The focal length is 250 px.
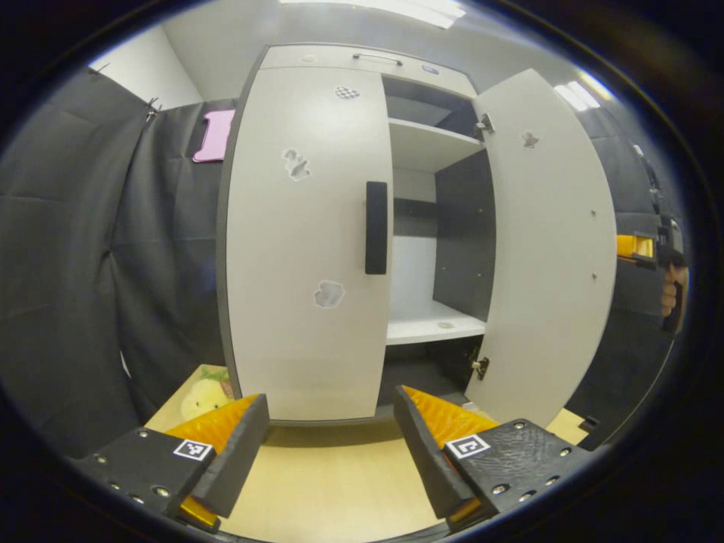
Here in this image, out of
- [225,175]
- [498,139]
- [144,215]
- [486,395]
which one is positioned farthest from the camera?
[144,215]

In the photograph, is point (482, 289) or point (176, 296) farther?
point (176, 296)

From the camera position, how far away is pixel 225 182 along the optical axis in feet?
1.00

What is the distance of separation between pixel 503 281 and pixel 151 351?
118.0 centimetres

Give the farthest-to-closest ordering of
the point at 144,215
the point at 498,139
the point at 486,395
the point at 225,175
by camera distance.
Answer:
the point at 144,215 > the point at 486,395 > the point at 498,139 > the point at 225,175

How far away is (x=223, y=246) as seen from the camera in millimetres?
319

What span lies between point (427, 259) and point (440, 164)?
32.3 cm

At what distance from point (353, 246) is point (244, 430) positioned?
31.1 cm

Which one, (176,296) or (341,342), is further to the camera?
(176,296)

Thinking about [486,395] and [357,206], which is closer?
[357,206]

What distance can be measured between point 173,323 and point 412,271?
0.89m

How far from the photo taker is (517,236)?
399 millimetres

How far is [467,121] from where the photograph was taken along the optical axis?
45.6 centimetres

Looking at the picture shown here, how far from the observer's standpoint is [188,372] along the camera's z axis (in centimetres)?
72.0

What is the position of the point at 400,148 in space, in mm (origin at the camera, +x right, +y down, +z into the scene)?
(103, -330, 504)

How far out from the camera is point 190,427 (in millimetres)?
72

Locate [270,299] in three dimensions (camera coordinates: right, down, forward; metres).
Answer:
(-0.138, 0.049, 0.344)

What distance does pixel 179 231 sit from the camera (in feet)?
2.23

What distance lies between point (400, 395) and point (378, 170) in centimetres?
35.2

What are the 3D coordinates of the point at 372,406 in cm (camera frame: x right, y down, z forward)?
(3.2, 31.0, 41.9)

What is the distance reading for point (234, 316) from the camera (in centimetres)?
33.4

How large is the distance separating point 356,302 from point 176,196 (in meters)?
0.83

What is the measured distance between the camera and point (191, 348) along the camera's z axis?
72.8cm
